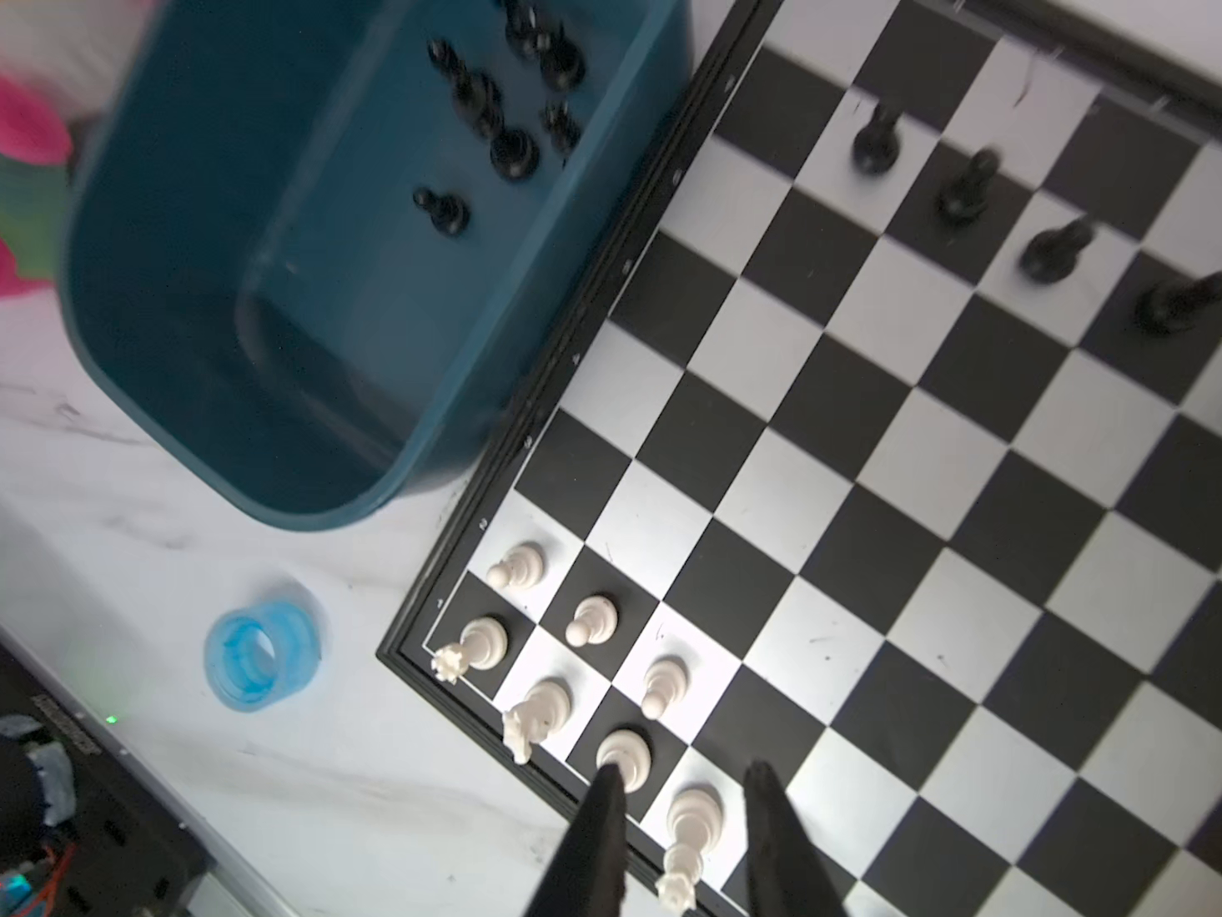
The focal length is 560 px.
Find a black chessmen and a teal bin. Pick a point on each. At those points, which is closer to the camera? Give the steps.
Black chessmen: at (1047, 262), depth ≈ 17.9 cm
Teal bin: at (313, 342), depth ≈ 25.5 cm
Compare the depths: 17.9 < 25.5
Closer: black chessmen
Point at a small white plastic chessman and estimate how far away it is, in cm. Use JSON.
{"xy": [696, 811], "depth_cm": 19.6}
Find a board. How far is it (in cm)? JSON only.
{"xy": [1097, 662], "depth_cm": 18.1}
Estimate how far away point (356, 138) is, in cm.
24.9
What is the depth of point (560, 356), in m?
0.214
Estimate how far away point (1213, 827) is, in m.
0.175
